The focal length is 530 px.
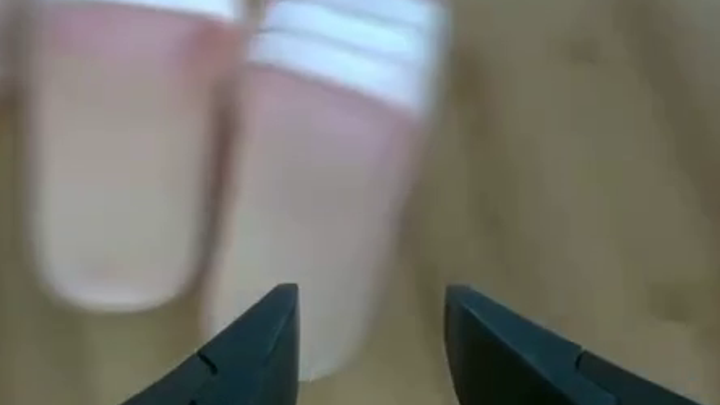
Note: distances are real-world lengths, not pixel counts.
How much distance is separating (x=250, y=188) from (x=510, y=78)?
0.521 feet

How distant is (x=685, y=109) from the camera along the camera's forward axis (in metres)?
0.30

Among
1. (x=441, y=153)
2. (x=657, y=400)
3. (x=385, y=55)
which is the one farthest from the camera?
(x=441, y=153)

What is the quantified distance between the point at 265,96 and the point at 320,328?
119 millimetres

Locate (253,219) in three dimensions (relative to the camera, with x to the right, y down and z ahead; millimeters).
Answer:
(-55, 9, 269)

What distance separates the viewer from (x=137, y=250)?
0.28 metres

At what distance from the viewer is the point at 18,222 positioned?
0.927ft

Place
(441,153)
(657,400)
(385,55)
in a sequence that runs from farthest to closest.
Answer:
(441,153) > (385,55) > (657,400)

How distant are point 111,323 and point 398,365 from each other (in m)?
0.15

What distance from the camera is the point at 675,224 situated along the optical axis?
0.952 ft

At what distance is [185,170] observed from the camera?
286 mm

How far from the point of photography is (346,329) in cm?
27.4

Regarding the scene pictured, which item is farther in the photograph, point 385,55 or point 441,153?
point 441,153

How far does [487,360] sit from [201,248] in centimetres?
21.8

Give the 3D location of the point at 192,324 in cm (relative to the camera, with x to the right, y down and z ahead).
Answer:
(-8.9, 6.5, 27.3)

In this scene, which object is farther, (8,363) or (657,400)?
(8,363)

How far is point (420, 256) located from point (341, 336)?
0.06 meters

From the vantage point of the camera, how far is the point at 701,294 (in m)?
0.28

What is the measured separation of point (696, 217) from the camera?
0.29m

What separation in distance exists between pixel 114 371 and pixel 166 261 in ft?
0.21

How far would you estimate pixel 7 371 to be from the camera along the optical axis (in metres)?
0.27

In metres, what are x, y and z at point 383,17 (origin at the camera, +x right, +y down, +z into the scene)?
(0.011, -0.090, 0.262)

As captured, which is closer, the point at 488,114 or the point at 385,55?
the point at 385,55
